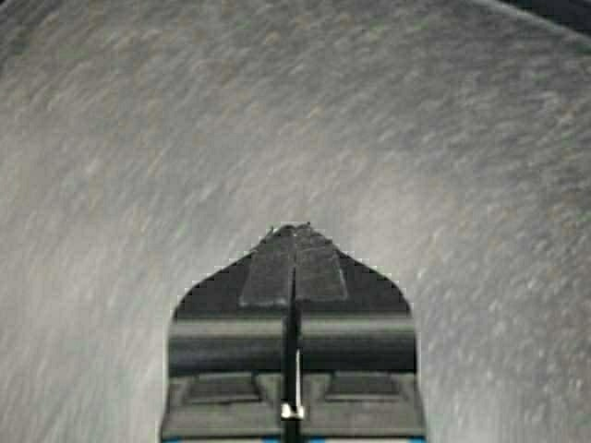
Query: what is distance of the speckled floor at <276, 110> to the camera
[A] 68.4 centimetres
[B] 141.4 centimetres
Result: B
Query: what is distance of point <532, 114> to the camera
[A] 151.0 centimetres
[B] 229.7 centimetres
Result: A
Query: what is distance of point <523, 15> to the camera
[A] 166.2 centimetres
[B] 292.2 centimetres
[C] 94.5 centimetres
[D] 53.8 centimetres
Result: A
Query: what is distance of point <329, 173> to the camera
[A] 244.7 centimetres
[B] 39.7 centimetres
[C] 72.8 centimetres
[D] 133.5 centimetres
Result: D
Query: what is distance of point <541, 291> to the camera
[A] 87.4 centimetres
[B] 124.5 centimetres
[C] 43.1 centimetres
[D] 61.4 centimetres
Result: B
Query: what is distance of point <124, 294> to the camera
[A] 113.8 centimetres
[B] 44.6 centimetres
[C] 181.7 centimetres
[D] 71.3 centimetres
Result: A
